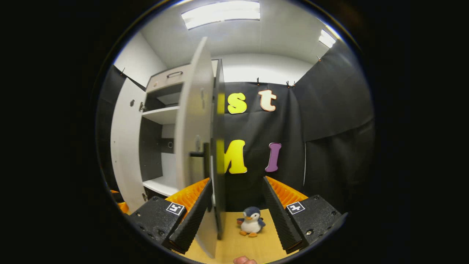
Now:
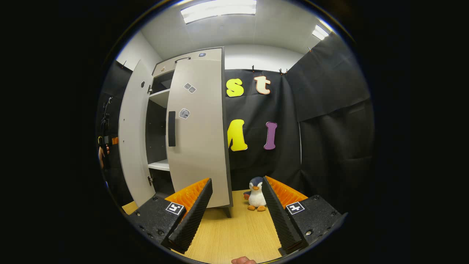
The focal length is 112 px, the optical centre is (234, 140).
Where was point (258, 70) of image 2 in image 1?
[263, 83]
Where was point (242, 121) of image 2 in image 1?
[242, 142]
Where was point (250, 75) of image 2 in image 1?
[254, 89]
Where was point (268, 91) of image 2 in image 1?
[273, 107]
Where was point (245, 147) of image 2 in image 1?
[245, 170]
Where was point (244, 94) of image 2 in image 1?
[247, 111]
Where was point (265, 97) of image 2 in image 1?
[270, 114]
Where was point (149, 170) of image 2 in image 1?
[144, 188]
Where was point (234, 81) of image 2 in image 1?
[237, 95]
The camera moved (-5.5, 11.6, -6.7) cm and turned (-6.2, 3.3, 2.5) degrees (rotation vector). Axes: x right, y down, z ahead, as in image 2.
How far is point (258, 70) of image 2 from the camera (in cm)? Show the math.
In image 1: (263, 83)
Lens distortion: too large to triangulate
Depth ≈ 114.1 cm
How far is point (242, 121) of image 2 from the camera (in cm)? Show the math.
In image 1: (242, 142)
Lens distortion: small
With the camera's turn undone = (242, 142) rotated by (6.2, -3.3, -2.5) degrees = (235, 130)
Parallax in y = 130 - 121 = 9 px, too small to triangulate
Depth ≈ 108.7 cm
